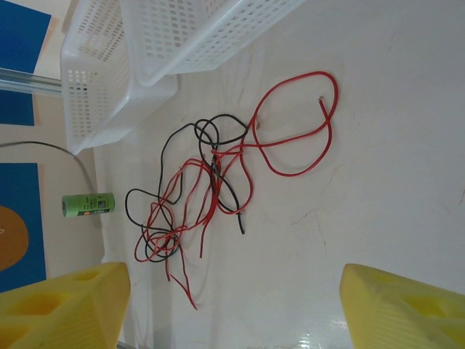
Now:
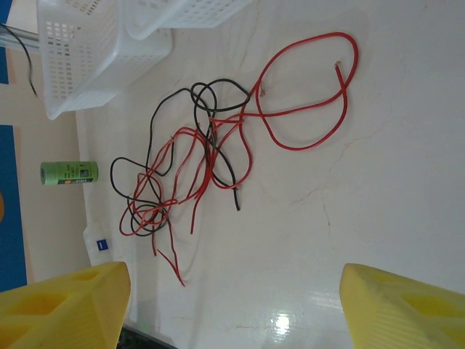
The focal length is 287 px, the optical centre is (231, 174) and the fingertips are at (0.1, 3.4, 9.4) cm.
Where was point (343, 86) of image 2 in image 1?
[327, 117]
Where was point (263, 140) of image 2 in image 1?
[261, 168]
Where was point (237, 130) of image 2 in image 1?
[238, 160]
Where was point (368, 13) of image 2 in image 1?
[343, 54]
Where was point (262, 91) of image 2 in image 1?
[258, 125]
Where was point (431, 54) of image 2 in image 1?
[398, 87]
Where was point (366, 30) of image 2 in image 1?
[343, 69]
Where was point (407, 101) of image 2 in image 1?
[383, 129]
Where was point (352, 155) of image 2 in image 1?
[340, 178]
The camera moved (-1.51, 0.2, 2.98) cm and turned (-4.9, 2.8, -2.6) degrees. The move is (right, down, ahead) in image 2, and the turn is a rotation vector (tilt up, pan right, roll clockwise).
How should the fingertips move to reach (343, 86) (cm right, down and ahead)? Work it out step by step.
Match in image 1: (327, 117)
Lens distortion: small
Corrected for the turn = (327, 117) rotated by (4.9, -2.8, 2.6) degrees = (316, 96)
Parallax in x = 316 − 343 = -27 px
Pixels from centre = 316 − 231 = 85 px
Depth = (focal length × move right − pixels from centre × move ahead) / parallax = (287 × (-1.51) − 85 × 2.98) / (-27) = (-433.37 − 253.3) / (-27) = -686.67 / (-27) = 25.4 cm
Right of the camera = (x − centre x) × depth / focal length = (343 − 231) × 25.4 / 287 = 9.9 cm
Down from the camera = (y − centre y) × depth / focal length = (86 − 174) × 25.4 / 287 = -7.8 cm
From the fingertips = (right, down, depth) − fingertips = (9.9, -7.8, 25.4) − (0.1, 3.4, 9.4) = (9.8, -11.2, 16.0) cm
Between the fingers? no
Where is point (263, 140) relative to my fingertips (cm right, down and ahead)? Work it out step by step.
Match in image 1: (261, 168)
Lens distortion: small
Corrected for the turn = (261, 168) rotated by (4.9, -2.8, 2.6) degrees = (248, 144)
Parallax in x = 248 − 263 = -15 px
Pixels from centre = 248 − 231 = 17 px
Depth = (focal length × move right − pixels from centre × move ahead) / parallax = (287 × (-1.51) − 17 × 2.98) / (-15) = (-433.37 − 50.66) / (-15) = -484.03 / (-15) = 32.3 cm
Right of the camera = (x − centre x) × depth / focal length = (263 − 231) × 32.3 / 287 = 3.6 cm
Down from the camera = (y − centre y) × depth / focal length = (140 − 174) × 32.3 / 287 = -3.8 cm
From the fingertips = (right, down, depth) − fingertips = (3.6, -3.8, 32.3) − (0.1, 3.4, 9.4) = (3.5, -7.2, 22.9) cm
Between the fingers? no
